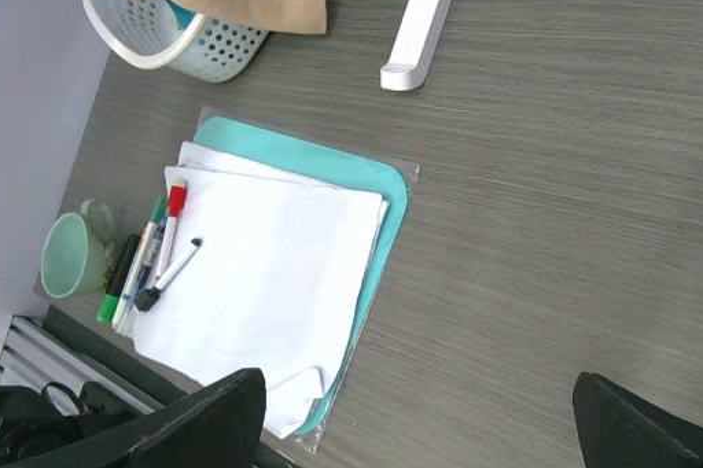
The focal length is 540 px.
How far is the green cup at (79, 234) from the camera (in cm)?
59.7
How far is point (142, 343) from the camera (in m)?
0.584
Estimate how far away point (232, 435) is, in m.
0.125
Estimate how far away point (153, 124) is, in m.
0.638
